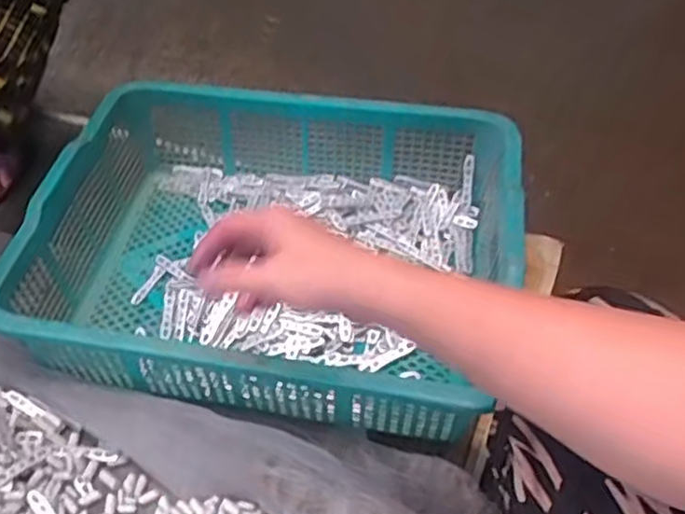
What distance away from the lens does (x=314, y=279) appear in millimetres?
386

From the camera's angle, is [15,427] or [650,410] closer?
[650,410]

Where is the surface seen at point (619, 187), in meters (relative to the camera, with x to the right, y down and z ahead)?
(0.551, -0.139, 1.438)

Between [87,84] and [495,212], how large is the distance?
2.945 feet

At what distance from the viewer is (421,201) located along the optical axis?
2.764 feet

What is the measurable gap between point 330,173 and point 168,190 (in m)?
0.21

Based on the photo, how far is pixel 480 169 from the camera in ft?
2.69

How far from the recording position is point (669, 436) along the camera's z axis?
13.97 inches

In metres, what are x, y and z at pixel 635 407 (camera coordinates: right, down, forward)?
(0.146, 0.075, 0.360)

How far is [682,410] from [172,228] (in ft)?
2.03

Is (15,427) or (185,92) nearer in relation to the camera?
(15,427)

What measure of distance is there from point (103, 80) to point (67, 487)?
0.90 meters

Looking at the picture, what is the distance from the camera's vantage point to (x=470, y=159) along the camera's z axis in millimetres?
828

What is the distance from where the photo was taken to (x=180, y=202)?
866 millimetres

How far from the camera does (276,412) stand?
66.0cm

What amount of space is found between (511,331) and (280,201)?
0.51 metres

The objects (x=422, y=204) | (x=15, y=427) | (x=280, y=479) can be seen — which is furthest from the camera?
(x=422, y=204)

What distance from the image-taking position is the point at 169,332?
716 mm

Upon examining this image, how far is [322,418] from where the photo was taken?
657 mm

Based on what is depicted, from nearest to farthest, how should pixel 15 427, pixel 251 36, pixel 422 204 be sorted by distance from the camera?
pixel 15 427
pixel 422 204
pixel 251 36

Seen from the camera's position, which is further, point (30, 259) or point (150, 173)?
point (150, 173)

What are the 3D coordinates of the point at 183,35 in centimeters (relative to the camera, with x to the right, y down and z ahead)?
(-33.8, -46.7, 144.1)

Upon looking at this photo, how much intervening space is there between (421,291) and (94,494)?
15.74 inches
